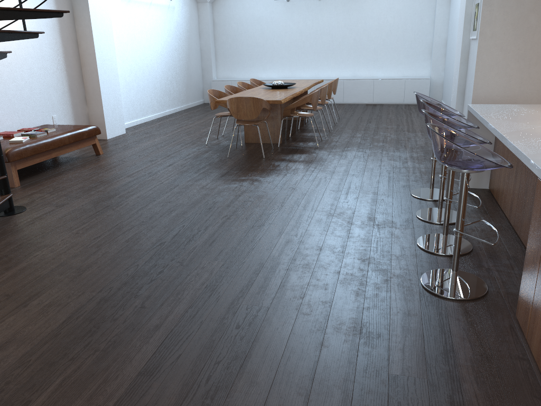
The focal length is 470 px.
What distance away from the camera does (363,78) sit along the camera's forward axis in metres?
11.6

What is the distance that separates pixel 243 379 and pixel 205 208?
8.26ft

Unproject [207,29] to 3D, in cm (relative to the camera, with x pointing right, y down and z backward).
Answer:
(-164, -453, -1228)

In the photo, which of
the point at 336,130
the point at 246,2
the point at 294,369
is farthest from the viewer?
the point at 246,2

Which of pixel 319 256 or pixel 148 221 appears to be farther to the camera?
pixel 148 221

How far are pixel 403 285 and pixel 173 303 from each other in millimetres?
1450

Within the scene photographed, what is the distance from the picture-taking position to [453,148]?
2.53 meters

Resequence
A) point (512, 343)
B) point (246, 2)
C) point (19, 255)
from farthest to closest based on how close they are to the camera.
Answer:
1. point (246, 2)
2. point (19, 255)
3. point (512, 343)

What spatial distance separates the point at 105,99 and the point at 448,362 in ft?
23.8

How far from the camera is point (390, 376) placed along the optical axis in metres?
2.18

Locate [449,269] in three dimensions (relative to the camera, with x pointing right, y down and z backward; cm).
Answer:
(121, 45, -315)

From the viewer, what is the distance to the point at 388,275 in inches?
123

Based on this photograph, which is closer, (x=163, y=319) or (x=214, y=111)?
(x=163, y=319)

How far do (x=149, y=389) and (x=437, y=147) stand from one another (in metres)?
1.96

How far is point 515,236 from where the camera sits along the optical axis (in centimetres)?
369

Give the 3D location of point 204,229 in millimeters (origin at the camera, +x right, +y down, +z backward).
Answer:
(-566, 223, -4001)

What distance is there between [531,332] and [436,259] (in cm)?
103

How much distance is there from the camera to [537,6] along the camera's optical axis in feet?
17.6

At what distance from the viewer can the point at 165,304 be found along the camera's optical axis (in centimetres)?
284

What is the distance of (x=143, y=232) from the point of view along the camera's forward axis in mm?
3971

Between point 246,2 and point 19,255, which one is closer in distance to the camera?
point 19,255

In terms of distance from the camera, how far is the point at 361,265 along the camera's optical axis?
10.7ft

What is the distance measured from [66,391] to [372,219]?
9.15ft
